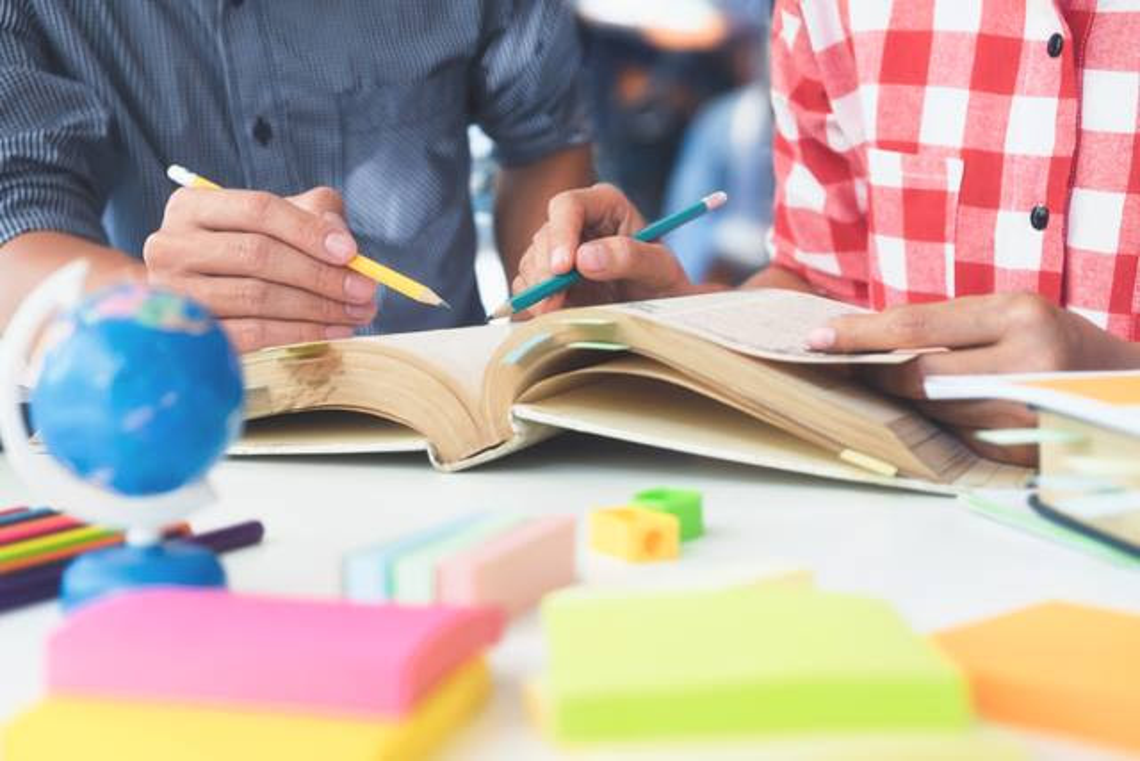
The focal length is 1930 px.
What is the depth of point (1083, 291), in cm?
107.6
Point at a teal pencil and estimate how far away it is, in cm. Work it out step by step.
Position in the image: (640, 236)
Endpoints: (492, 318), (727, 195)
Size in the image = √((727 - 492)² + (318 - 195)²) = 265 px
Real size ≈ 12.7 cm
Distance = focal length · real size / size in the image = 1930 · 12.7 / 265 = 92.5 cm
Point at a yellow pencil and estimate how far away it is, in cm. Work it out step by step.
Position in the image: (355, 264)
Endpoints: (170, 168), (447, 307)
Size in the image = √((447 - 170)² + (307 - 168)²) = 310 px
Real size ≈ 14.2 cm
Distance = focal length · real size / size in the image = 1930 · 14.2 / 310 = 88.4 cm
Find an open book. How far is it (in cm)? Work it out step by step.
Position in the image: (615, 392)
Endpoints: (246, 382), (1021, 473)
Size in the image = √((1021 - 246)² + (473 - 382)²) = 780 px
Real size ≈ 32.9 cm
Distance = focal length · real size / size in the image = 1930 · 32.9 / 780 = 81.4 cm
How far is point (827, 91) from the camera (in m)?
1.181
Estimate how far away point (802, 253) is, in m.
1.213
